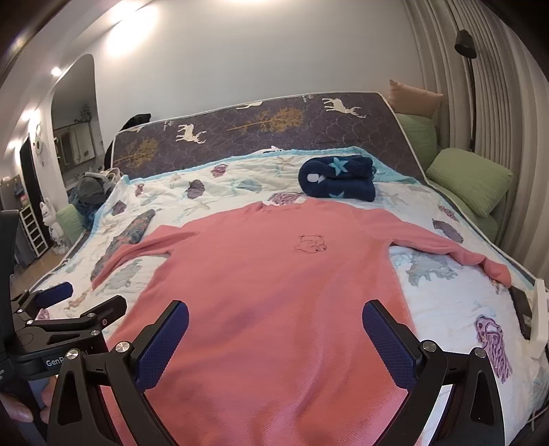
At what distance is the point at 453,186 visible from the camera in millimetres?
729

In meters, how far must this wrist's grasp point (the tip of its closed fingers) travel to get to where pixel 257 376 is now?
0.094

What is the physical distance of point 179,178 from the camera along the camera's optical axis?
3.138 feet

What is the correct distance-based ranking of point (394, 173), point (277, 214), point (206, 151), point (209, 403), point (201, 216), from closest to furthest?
point (209, 403)
point (277, 214)
point (201, 216)
point (394, 173)
point (206, 151)

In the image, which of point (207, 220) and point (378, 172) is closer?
point (207, 220)

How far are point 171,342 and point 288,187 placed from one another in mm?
800

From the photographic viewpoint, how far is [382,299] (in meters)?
0.217

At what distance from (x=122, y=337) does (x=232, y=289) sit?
0.169m

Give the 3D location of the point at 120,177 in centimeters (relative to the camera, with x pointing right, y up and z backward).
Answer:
(-97.6, 40.1, -102.1)

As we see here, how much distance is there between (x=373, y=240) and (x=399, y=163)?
2.741 ft

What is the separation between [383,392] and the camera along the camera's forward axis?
128mm

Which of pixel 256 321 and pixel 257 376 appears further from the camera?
pixel 256 321

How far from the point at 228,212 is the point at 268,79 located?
1.180m

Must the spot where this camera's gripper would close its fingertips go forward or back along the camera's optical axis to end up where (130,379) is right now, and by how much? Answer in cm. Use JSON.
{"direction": "back", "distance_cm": 8.4}

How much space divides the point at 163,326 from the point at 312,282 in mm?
202

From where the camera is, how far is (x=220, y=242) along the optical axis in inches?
14.66

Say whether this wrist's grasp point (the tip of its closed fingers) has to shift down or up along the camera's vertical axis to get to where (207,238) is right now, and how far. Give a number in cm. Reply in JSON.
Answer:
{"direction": "up", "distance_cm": 4.2}

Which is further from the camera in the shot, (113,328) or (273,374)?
(113,328)

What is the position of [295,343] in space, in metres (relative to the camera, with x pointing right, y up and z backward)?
(0.019, -0.100, -0.189)

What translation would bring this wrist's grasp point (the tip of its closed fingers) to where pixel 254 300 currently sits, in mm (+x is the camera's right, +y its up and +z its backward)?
(-27, -34, -116)

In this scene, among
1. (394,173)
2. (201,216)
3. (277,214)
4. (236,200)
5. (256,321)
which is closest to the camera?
(256,321)

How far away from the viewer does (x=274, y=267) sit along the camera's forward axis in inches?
11.57

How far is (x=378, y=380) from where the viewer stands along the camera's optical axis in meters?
0.138

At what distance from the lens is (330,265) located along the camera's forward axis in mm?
280

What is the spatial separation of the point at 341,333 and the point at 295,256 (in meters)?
0.142

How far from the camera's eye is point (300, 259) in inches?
11.89

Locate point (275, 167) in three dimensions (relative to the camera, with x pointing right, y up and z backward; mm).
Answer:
(-3, 319, -882)
